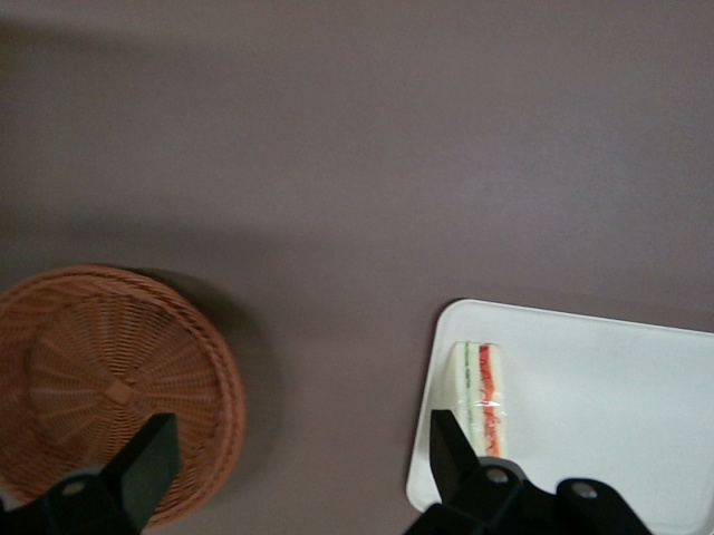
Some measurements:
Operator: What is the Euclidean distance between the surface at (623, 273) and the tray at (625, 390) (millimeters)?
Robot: Approximately 137 mm
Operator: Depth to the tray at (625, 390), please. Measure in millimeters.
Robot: Approximately 494 mm
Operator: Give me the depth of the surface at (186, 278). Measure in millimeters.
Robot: Approximately 475 mm
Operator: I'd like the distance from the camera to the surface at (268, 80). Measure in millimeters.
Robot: Approximately 443 mm
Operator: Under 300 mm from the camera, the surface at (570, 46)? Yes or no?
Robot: No
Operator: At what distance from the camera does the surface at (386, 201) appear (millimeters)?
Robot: Approximately 463 mm
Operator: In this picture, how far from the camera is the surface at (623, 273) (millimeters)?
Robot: Approximately 475 mm
